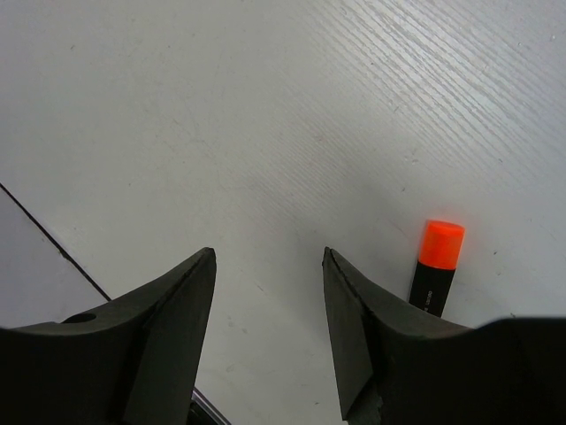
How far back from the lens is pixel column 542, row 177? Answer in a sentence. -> The image puts pixel column 542, row 177 at a depth of 9.4 inches.
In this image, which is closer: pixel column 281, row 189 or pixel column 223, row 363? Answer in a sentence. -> Between pixel column 223, row 363 and pixel column 281, row 189, the nearer to the camera turns out to be pixel column 281, row 189.
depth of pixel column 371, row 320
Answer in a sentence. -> Pixel column 371, row 320 sits 3.0 inches from the camera.
